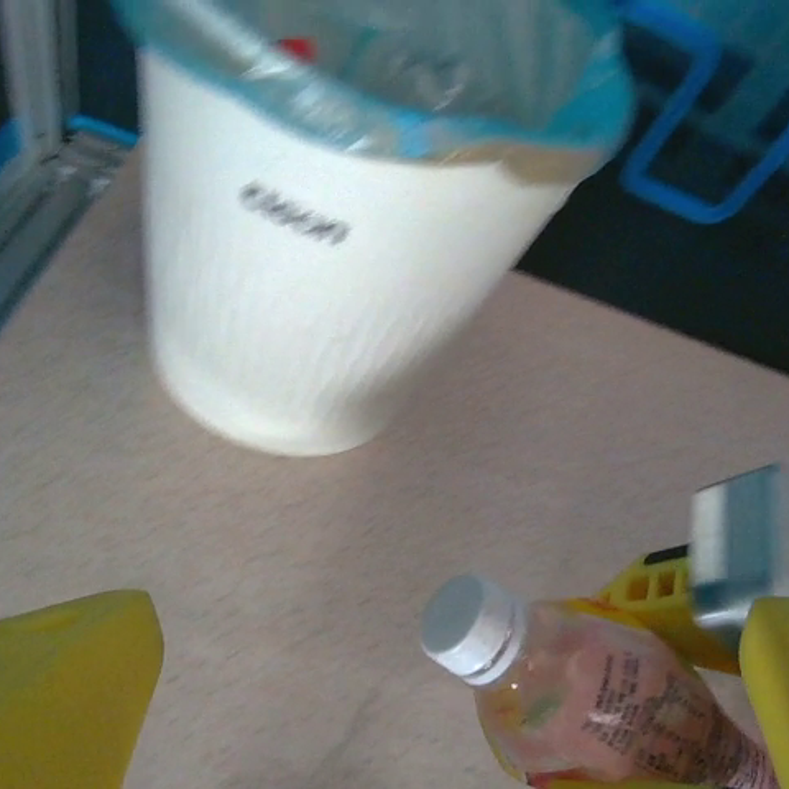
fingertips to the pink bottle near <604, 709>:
13 cm.
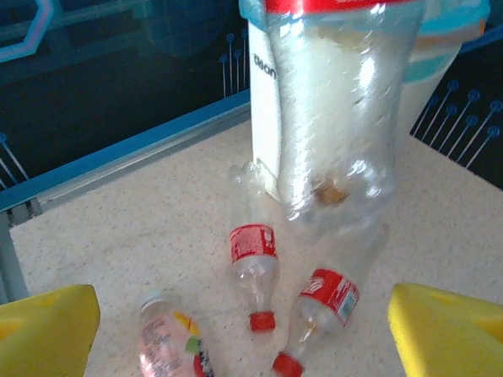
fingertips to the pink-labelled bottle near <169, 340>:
29 cm.
